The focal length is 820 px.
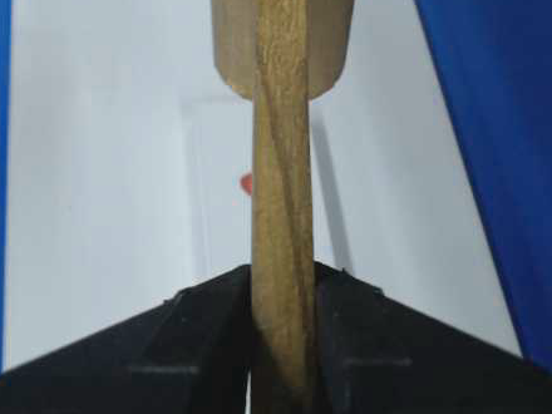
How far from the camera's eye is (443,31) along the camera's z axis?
1.485 ft

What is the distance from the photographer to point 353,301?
0.360 feet

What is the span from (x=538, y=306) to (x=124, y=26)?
24.7cm

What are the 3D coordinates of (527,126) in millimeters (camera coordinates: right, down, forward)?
(131, -42, 425)

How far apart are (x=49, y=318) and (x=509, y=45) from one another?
0.286 m

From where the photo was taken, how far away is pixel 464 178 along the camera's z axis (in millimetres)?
401

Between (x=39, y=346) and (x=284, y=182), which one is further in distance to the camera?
(x=39, y=346)

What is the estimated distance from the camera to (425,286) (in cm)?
36.6

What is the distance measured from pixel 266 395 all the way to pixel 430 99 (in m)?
0.327

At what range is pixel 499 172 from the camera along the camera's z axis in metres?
0.406

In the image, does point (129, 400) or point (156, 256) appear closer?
point (129, 400)

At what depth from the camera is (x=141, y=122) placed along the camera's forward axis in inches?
15.49

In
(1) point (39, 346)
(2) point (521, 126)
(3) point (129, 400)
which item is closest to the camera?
(3) point (129, 400)

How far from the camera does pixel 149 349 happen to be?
0.088m

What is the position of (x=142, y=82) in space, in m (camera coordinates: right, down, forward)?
(-0.066, -0.062, 0.407)

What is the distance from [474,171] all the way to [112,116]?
0.179m

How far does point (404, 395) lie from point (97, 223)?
29.8 cm

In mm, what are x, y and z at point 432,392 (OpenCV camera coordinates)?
(15, 18, 78)

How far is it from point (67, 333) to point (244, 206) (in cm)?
9.2

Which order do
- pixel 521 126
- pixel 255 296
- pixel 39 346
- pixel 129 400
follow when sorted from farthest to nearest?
1. pixel 521 126
2. pixel 39 346
3. pixel 255 296
4. pixel 129 400

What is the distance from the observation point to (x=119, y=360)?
0.086m

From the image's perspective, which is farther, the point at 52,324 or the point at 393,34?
the point at 393,34

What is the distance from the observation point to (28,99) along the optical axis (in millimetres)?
393
